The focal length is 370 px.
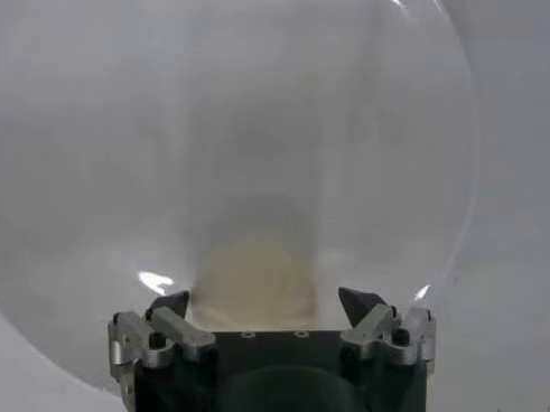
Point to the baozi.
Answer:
(255, 274)

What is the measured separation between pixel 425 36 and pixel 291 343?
0.642ft

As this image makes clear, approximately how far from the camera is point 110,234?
8.90 inches

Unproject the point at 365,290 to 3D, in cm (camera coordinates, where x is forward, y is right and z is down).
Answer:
(25.9, 6.2, 5.9)

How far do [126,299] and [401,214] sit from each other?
19.1cm

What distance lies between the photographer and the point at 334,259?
254mm

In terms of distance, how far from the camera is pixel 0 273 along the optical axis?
20.3 centimetres

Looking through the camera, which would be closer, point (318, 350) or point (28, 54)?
point (318, 350)

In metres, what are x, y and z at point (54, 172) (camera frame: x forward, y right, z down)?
(0.213, -0.133, -0.020)

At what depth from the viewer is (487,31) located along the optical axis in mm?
259

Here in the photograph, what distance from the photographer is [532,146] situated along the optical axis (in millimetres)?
273

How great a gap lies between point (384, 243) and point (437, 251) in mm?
35

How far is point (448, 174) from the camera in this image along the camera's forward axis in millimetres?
247

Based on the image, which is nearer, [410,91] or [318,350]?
[318,350]

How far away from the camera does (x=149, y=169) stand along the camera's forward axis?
22.7 cm

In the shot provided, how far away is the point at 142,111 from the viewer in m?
0.221

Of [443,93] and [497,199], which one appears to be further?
[497,199]

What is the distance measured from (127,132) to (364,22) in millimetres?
160
